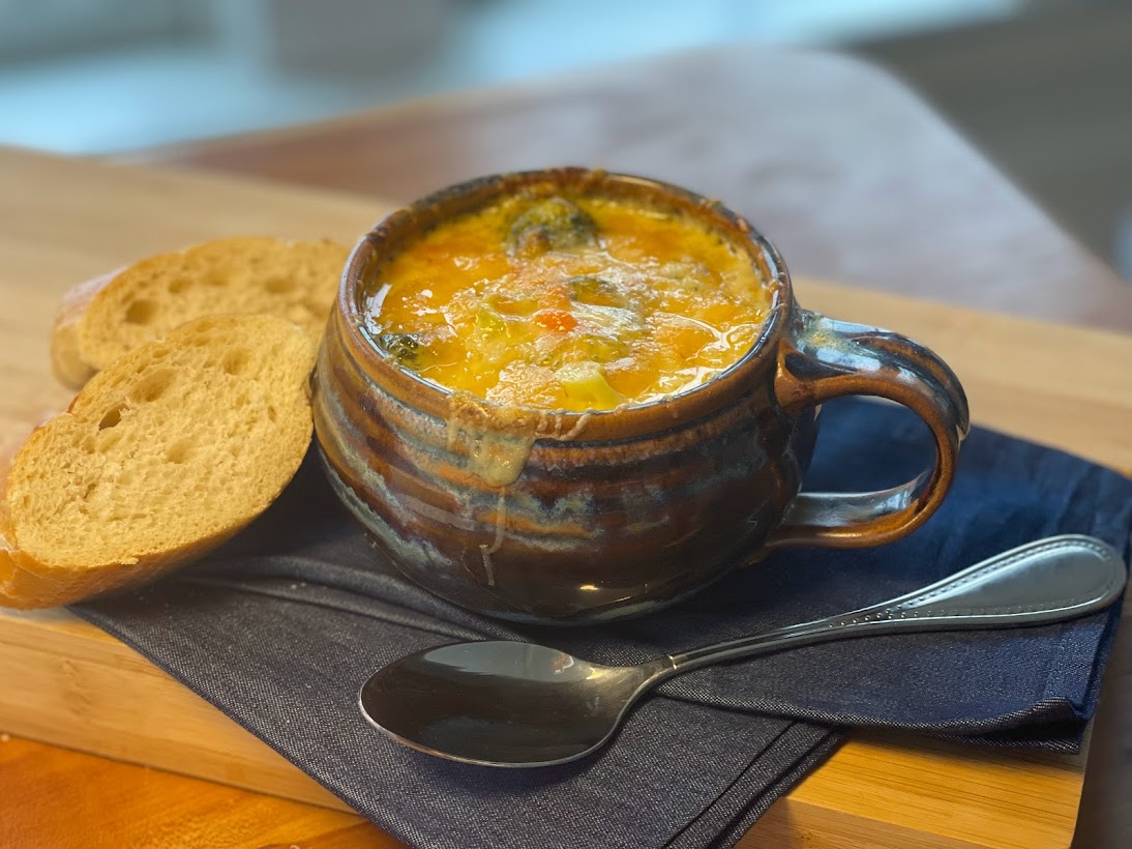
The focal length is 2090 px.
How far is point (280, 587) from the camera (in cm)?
52.5
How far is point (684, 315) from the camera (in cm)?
51.0
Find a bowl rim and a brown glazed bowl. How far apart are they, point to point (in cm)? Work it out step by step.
Bowl rim: at (565, 183), depth ~ 55.3 cm
Brown glazed bowl: at (614, 463), depth ~ 47.2 cm
Gap in the image plane ~ 7.3 cm
Depth gap = 55.3 - 47.2 = 8.1 cm
Distance = sqrt(gap in the image plane**2 + depth gap**2) = sqrt(7.3**2 + 8.1**2) = 10.9 cm
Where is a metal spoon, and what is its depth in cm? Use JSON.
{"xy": [597, 694], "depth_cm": 49.2}
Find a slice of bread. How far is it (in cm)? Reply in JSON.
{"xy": [194, 296], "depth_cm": 58.9}
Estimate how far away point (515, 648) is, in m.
0.50
